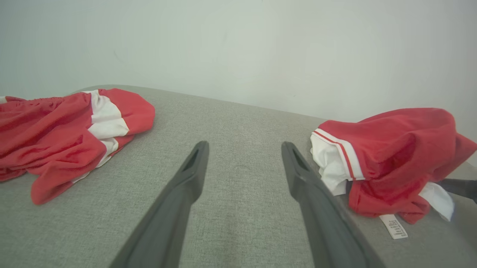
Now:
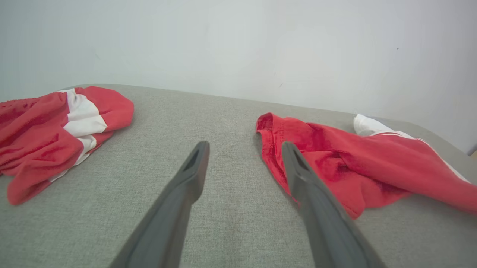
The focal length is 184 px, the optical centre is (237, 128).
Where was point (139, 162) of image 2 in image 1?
[158, 167]
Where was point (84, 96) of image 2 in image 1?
[107, 98]
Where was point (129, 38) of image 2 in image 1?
[150, 41]
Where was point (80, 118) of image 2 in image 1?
[103, 120]
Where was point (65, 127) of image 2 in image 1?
[89, 129]
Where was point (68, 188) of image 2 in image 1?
[89, 190]
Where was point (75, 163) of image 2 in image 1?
[97, 165]
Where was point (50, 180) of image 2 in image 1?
[72, 181]
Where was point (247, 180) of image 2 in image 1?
[265, 194]
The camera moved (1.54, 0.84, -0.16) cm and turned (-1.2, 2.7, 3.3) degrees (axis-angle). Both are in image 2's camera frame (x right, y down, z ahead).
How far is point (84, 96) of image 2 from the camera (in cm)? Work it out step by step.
Same point in image 1: (107, 98)
Lens distortion: small
With the camera's turn undone = (107, 98) rotated by (1.2, -2.7, -3.3) degrees = (91, 101)
Shift in x = 91 - 84 = 7 px, too small to triangulate
Depth by eye ≈ 28.7 cm
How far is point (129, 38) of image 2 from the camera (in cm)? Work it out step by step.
Same point in image 1: (150, 41)
Lens distortion: small
With the camera's turn undone = (150, 41) rotated by (1.2, -2.7, -3.3) degrees = (133, 40)
Shift in x = 133 - 129 = 4 px, too small to triangulate
Depth by eye ≈ 51.9 cm
